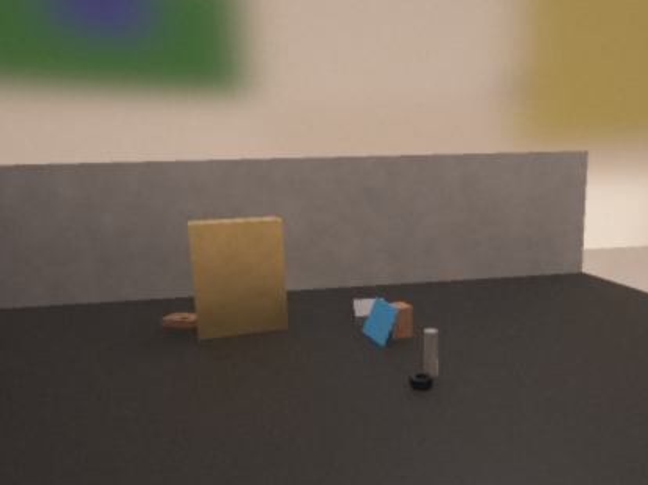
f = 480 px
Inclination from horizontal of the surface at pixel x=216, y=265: 90°
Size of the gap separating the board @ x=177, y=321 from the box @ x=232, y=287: 0.013 m
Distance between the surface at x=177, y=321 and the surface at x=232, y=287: 0.190 m
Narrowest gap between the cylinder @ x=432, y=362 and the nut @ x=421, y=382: 0.023 m
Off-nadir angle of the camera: 83°
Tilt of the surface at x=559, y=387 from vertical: 90°
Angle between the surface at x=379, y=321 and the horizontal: 63°
